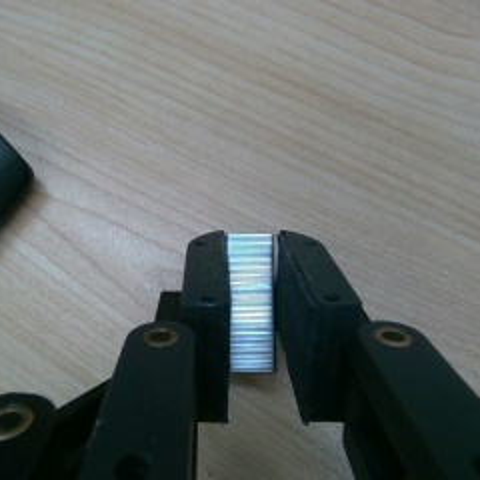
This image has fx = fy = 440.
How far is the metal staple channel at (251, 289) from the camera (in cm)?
9.7
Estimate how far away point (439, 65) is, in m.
0.15
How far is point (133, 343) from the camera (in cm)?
6.7
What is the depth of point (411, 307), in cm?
11.9
